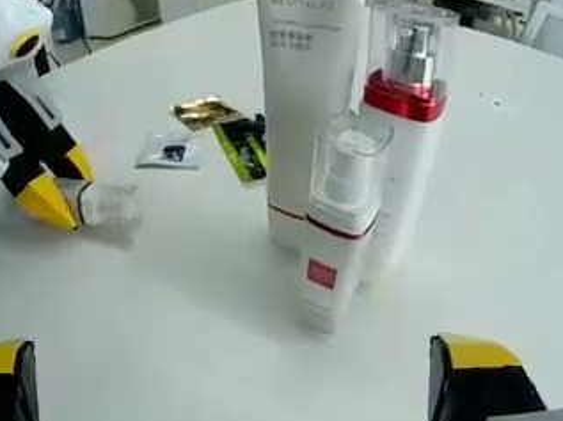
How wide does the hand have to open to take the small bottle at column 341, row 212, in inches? 1.1
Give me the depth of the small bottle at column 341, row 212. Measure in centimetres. 14.7
